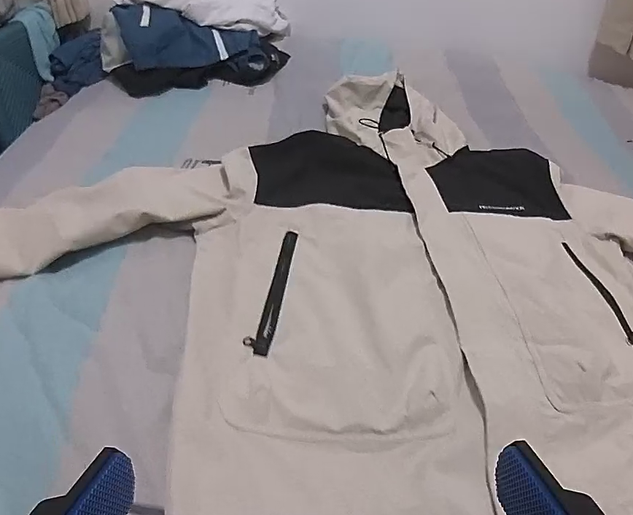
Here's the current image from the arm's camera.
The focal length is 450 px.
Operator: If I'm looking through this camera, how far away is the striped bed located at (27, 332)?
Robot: Estimated at 41.5cm.
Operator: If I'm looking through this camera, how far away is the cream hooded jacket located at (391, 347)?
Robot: Estimated at 41.6cm.
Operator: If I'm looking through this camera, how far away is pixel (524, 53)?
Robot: Estimated at 123.5cm.
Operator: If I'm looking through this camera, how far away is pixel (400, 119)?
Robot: Estimated at 84.0cm.
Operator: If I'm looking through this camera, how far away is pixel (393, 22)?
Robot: Estimated at 120.0cm.
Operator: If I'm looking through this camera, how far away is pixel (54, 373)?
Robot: Estimated at 38.1cm.
